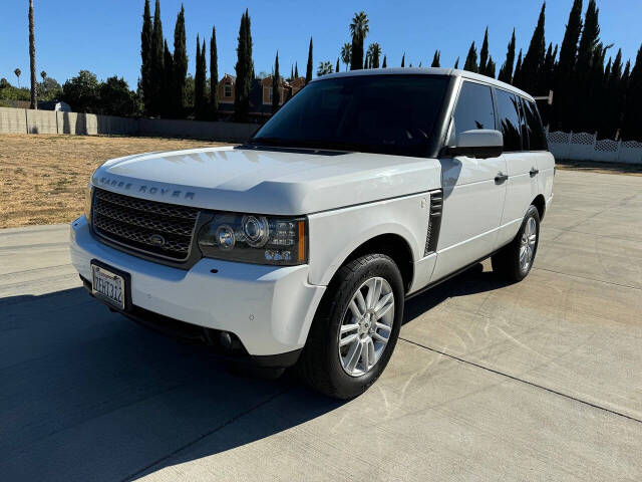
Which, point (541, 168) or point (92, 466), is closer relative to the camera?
point (92, 466)

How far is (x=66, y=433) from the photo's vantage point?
240 cm

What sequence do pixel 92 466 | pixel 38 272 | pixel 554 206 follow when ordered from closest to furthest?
1. pixel 92 466
2. pixel 38 272
3. pixel 554 206

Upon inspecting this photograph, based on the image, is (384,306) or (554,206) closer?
(384,306)

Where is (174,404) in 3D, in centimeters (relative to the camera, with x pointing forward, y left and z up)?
(270, 82, -91)

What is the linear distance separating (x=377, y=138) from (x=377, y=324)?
4.42 feet

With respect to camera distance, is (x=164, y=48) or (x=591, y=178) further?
(x=164, y=48)

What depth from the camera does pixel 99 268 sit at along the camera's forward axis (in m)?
2.66

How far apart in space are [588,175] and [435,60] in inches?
1477

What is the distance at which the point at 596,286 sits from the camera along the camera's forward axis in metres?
5.21

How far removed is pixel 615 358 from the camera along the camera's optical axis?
137 inches

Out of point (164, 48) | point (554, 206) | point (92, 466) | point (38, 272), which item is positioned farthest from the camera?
point (164, 48)

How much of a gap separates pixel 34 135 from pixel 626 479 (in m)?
41.9

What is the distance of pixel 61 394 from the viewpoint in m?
2.73

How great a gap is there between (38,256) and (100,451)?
12.1ft

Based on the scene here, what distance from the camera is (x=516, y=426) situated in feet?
8.65

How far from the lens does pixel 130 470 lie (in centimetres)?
218

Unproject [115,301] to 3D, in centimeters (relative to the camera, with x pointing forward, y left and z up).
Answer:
(259, 109, -32)

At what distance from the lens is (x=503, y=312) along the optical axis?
4320 millimetres

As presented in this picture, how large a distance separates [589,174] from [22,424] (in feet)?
86.2

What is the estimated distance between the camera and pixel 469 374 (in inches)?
125

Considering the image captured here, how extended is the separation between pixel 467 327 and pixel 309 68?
5447 cm

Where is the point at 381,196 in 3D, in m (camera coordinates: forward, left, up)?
(2.67, -0.33, 0.25)
